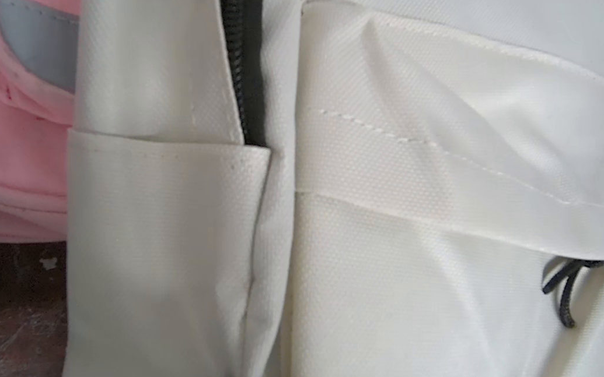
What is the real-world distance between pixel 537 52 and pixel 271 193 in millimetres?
121

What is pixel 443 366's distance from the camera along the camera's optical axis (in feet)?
0.42

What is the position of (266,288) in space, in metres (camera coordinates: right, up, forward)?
(-0.009, -0.022, 0.091)

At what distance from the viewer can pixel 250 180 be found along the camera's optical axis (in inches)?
3.45

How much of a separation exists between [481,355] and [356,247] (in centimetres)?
6.3

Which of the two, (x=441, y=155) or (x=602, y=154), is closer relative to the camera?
(x=441, y=155)

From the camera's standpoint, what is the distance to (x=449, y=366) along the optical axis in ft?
0.43

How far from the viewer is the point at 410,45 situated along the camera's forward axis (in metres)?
0.13

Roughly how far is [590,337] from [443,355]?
0.09 metres

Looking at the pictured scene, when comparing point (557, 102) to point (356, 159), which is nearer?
point (356, 159)

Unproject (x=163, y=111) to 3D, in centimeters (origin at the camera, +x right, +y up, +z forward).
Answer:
(-3.3, 1.7, 8.8)

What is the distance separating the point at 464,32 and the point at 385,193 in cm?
6.1

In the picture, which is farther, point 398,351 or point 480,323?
point 480,323

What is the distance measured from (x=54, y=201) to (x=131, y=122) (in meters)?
0.05

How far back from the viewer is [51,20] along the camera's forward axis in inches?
4.09

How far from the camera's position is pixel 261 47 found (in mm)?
94

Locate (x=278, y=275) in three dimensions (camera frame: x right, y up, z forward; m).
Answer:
(-0.006, -0.019, 0.093)

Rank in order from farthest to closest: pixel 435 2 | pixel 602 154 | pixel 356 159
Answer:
1. pixel 602 154
2. pixel 435 2
3. pixel 356 159

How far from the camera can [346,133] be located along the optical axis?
11.0 centimetres

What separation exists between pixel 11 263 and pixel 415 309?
0.15 meters

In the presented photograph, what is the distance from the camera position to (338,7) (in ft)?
0.38

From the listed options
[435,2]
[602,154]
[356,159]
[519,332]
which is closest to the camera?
[356,159]

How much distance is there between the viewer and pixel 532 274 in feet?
0.53
